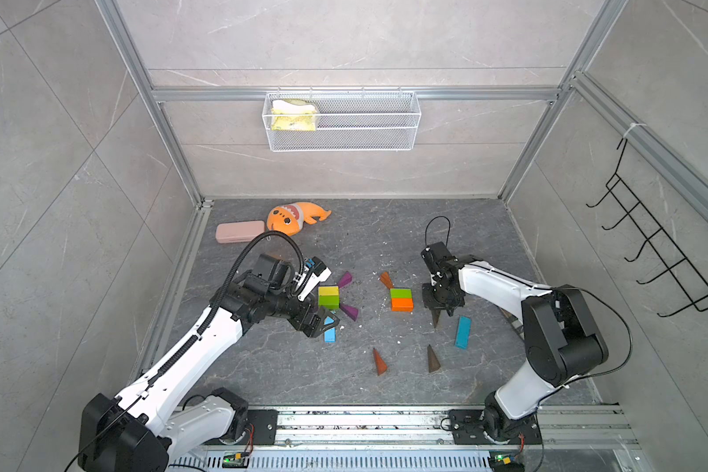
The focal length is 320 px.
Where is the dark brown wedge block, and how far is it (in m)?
(434, 364), 0.820 m
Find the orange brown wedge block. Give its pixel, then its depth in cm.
(384, 278), 99.1 cm
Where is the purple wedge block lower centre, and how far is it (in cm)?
(352, 312), 92.3 cm
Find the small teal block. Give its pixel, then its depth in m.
(464, 322), 0.910 m
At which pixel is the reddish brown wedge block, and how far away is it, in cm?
(381, 365), 82.5 cm
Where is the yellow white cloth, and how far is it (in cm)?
(287, 114), 88.4 cm
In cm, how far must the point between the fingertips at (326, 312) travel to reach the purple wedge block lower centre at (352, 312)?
18.9
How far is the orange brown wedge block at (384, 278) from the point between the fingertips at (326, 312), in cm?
29.6
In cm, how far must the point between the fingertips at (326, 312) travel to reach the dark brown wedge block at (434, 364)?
31.8
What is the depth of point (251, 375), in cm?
83.2
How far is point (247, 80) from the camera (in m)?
0.921
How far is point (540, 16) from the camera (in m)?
0.801
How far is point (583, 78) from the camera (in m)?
0.854
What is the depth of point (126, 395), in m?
0.416
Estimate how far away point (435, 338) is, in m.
0.890
